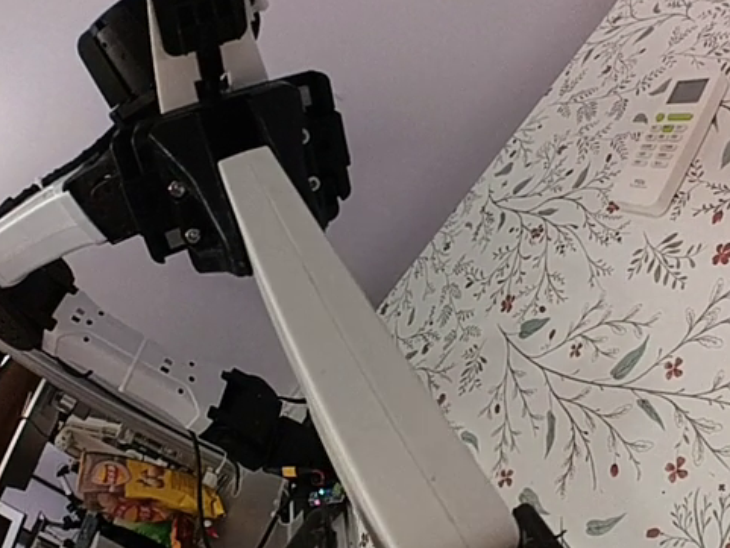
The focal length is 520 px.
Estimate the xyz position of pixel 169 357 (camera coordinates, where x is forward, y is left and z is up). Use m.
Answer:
(0.506, 0.202, -0.086)

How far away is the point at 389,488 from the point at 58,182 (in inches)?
13.57

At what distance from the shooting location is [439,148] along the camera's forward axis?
66.8cm

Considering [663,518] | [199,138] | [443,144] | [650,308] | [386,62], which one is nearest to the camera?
[199,138]

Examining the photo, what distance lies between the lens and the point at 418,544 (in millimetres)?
69

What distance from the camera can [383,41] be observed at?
609 mm

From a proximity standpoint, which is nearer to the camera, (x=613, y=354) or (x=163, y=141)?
(x=163, y=141)

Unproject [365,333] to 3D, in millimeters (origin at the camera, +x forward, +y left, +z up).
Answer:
(103, 0, -12)

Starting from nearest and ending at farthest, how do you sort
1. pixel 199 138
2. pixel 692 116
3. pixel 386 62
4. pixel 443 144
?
pixel 199 138
pixel 692 116
pixel 386 62
pixel 443 144

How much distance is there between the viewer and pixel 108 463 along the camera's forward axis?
777 mm

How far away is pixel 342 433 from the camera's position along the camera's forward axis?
0.282 feet

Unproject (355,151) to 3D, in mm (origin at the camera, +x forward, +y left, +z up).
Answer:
(660, 13, 159)

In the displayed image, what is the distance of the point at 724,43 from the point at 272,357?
2.327 ft

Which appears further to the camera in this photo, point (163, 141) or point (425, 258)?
point (425, 258)

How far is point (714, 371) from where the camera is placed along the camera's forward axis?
0.769 ft

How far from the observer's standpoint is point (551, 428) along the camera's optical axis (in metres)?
0.322

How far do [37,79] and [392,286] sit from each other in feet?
1.889

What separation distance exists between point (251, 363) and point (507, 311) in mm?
463

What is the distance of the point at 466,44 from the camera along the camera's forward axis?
0.619 metres

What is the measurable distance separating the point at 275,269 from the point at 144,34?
194 mm

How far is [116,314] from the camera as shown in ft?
2.362

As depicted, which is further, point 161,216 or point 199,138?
point 161,216

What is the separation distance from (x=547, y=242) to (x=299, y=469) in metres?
0.340
